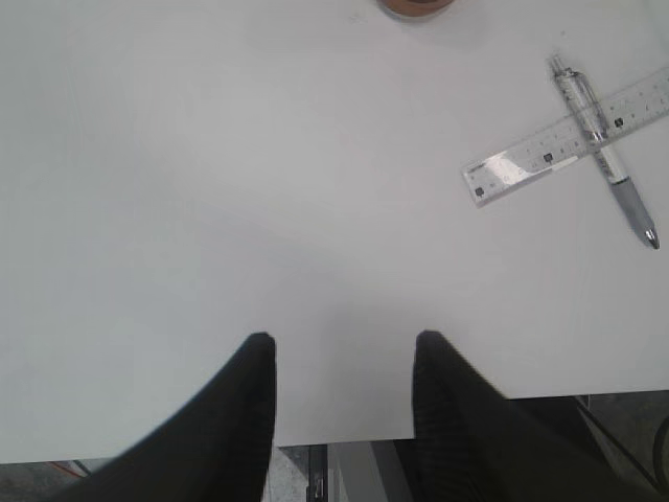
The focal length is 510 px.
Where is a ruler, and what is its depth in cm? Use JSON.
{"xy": [635, 107], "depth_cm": 34.5}
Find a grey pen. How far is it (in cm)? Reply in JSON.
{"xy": [572, 83], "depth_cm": 34.1}
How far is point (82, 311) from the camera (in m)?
0.340
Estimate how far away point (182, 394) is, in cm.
35.0
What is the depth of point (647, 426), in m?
1.199
